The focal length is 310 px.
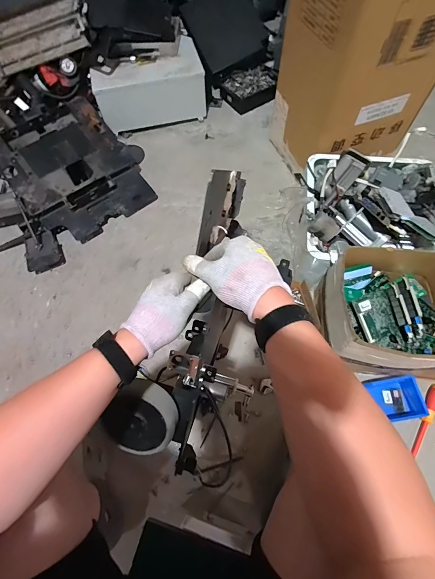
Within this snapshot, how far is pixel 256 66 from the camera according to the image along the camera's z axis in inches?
55.13

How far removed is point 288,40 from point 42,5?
1.039m

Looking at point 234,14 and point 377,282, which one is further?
point 234,14

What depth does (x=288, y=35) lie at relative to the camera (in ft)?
3.092

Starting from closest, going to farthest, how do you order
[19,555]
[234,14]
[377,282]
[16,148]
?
1. [19,555]
2. [377,282]
3. [16,148]
4. [234,14]

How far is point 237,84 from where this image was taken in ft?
4.468

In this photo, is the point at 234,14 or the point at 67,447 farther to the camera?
the point at 234,14

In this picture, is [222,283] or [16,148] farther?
[16,148]

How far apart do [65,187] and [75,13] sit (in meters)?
0.746

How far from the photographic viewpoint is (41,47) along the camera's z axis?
1260mm

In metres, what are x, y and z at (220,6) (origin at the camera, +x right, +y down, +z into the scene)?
(0.015, -1.365, 1.490)

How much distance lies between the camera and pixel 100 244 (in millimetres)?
1102

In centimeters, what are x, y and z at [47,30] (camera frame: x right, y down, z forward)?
(-68.2, -104.0, 124.5)

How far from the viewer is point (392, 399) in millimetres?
863

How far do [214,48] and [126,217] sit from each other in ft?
3.656

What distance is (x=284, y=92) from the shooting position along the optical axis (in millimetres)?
1052

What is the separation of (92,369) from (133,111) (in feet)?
4.124

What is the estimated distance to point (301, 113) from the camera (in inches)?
40.30

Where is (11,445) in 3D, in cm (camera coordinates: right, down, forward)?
(-20.2, 15.3, 30.3)

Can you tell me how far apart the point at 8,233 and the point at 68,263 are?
0.877ft

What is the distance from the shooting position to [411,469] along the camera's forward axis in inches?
10.02

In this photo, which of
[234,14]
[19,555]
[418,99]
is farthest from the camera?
[234,14]

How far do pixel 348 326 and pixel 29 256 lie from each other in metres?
1.006
